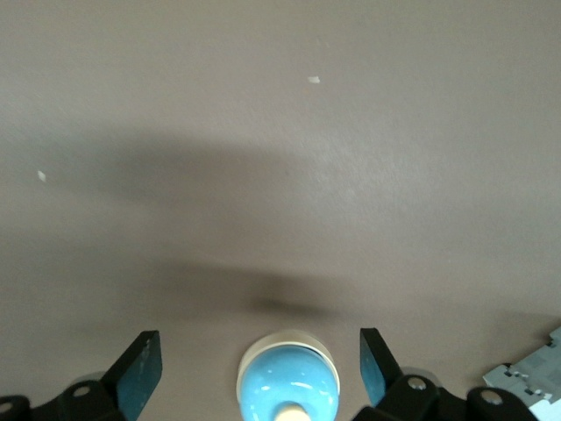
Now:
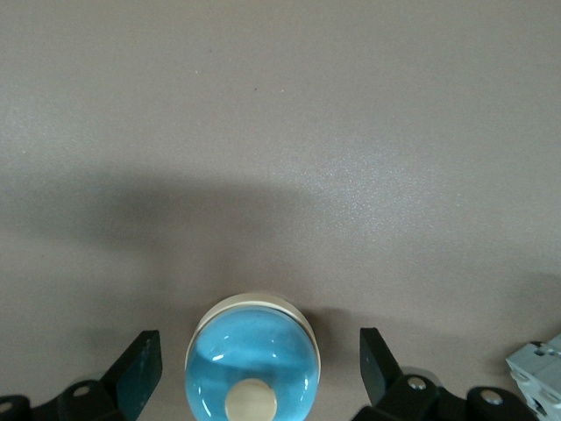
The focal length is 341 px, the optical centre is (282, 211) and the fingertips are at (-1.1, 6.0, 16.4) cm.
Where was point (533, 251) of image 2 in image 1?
[509, 294]
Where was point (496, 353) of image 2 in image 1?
[475, 372]
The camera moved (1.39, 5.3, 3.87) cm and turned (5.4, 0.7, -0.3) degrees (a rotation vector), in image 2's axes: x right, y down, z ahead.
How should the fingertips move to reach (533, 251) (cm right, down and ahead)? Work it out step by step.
Same point in image 1: (509, 294)
Lens distortion: small
Without the rotation = (509, 294) rotated by (-5.4, -0.7, 0.3) degrees = (509, 329)
Shift in y = 329 - 251 = 78 px
Pixels from centre = 329 - 211 = 118 px
Depth = (focal length · move down - pixels from centre · move ahead) / shift = (341 · 5.3 - 118 · 3.87) / 78 = (1807.3 - 456.66) / 78 = 1350.64 / 78 = 17.3 cm
Right of the camera ≈ 12.9 cm
Down from the camera ≈ 2.0 cm
Offset = (right, down, depth) - fingertips = (12.9, 2.0, 17.3) - (-1.1, 6.0, 16.4) = (14.0, -4.0, 0.9) cm
Between the fingers? no
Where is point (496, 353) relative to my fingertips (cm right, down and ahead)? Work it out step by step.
Same point in image 1: (475, 372)
Lens distortion: small
Without the rotation = (475, 372) rotated by (-5.4, -0.7, 0.3) degrees = (478, 413)
Shift in y = 413 - 353 = 60 px
Pixels from centre = 413 - 211 = 202 px
Depth = (focal length · move down - pixels from centre · move ahead) / shift = (341 · 5.3 - 202 · 3.87) / 60 = (1807.3 - 781.74) / 60 = 1025.56 / 60 = 17.1 cm
Right of the camera ≈ 10.9 cm
Down from the camera ≈ 7.2 cm
Offset = (right, down, depth) - fingertips = (10.9, 7.2, 17.1) - (-1.1, 6.0, 16.4) = (12.0, 1.2, 0.7) cm
Between the fingers? no
